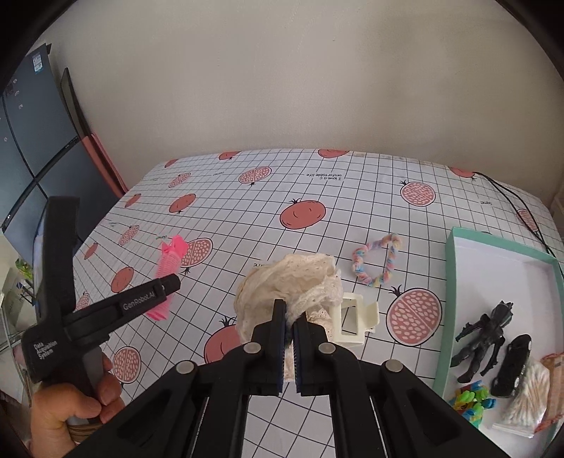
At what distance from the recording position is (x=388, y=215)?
288 mm

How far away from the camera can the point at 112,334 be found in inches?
9.99

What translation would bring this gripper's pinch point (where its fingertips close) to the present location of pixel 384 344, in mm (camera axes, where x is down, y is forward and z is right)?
(58, 54, 96)

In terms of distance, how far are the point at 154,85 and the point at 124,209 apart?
47.0 centimetres

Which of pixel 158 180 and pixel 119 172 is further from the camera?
pixel 119 172

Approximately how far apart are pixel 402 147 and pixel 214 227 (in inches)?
17.28

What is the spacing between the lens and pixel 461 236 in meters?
0.210

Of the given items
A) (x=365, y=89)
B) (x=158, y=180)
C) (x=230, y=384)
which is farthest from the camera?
(x=158, y=180)

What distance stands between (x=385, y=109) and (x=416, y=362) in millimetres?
464

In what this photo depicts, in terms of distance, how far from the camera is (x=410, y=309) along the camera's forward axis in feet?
0.648

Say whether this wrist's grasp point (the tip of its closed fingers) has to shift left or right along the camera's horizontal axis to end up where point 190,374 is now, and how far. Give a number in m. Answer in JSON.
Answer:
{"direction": "left", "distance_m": 0.033}

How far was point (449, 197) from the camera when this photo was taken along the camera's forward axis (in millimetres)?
283

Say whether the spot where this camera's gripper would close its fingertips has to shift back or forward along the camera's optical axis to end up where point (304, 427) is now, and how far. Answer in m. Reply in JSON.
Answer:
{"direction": "forward", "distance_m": 0.019}

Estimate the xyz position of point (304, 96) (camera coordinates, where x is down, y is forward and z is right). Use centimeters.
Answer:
(-35.5, 41.1, 4.3)

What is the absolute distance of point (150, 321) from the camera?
25.8cm

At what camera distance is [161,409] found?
0.046 meters

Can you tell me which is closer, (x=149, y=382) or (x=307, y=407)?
(x=307, y=407)

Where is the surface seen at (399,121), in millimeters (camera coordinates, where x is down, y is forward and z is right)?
(-277, 364, 247)

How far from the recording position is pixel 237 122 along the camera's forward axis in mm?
537

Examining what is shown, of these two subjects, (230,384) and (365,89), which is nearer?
(230,384)

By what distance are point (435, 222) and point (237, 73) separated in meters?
0.556

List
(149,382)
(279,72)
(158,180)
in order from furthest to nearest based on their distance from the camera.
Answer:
(158,180) > (279,72) > (149,382)

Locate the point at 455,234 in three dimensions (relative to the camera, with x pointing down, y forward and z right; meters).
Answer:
(-0.018, 0.213, 0.215)

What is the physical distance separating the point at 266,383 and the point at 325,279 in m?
0.063

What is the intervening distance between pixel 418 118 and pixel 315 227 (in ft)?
1.141

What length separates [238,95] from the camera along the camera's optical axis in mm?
466

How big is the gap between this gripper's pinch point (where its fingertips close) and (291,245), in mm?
169
